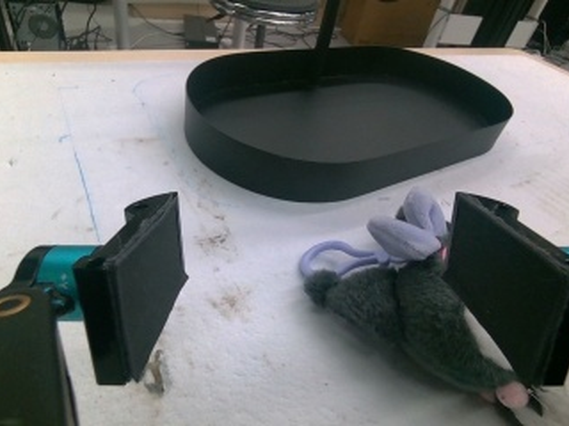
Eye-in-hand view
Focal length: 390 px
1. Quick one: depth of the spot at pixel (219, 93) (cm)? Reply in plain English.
Estimated at 31.0 cm.
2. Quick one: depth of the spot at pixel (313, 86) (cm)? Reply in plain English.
Estimated at 36.0 cm.
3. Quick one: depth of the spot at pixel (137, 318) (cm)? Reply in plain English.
Estimated at 7.3 cm.
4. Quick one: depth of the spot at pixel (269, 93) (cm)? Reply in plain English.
Estimated at 33.1 cm.
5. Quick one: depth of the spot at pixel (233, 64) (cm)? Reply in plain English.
Estimated at 30.8 cm.
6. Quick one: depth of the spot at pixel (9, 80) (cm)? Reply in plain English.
Estimated at 27.9 cm.
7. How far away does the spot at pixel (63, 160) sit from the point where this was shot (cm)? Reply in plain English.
I'd say 22.4 cm.
